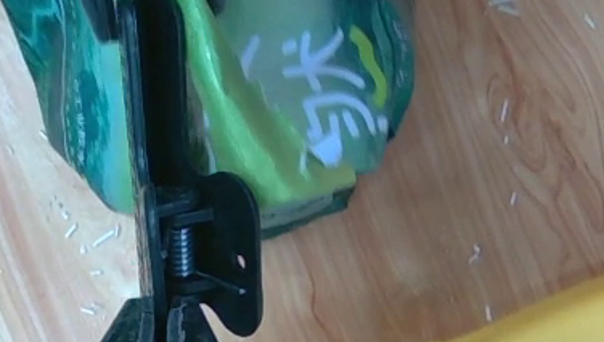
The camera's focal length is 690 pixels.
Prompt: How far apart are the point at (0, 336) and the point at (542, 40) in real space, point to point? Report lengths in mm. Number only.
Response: 289

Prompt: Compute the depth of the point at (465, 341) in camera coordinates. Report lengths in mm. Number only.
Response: 304

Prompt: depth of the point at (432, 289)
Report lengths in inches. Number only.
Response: 13.0

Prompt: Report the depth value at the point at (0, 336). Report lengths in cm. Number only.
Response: 32.1

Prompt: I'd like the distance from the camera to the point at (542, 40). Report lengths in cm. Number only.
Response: 33.5

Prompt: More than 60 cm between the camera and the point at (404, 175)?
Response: nope

